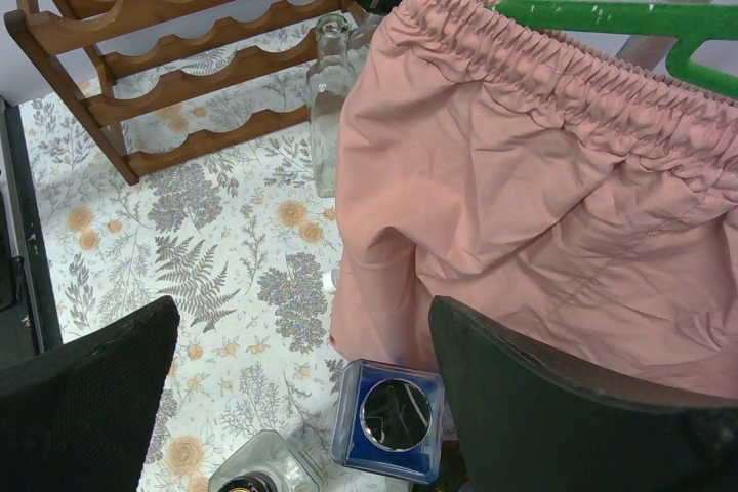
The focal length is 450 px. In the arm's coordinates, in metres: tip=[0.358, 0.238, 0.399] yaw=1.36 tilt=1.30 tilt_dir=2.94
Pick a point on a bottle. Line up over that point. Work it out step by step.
Bottle: pixel (331, 74)
Spot straight below the gripper: (327, 408)
Gap right in the picture ≈ 0.014 m
Gap up in the picture ≈ 0.290 m
Picture right, in the arm's axes = (cos(yaw), sin(yaw)) = (cos(1.36), sin(1.36)) = (0.209, 0.978)
Picture up, in the arm's axes = (-sin(yaw), cos(yaw)) = (-0.978, 0.209)
Move = gap right × picture right + gap up × picture up = 0.014 × (0.209, 0.978) + 0.290 × (-0.978, 0.209) = (-0.281, 0.074) m
Target = tip + move = (0.358, 0.238) + (-0.281, 0.074) = (0.077, 0.312) m
Distance to move = √((-0.281)² + 0.074²) = 0.291 m
Lined up before the move (within 0.02 m)? 0.291 ≥ 0.02, so no
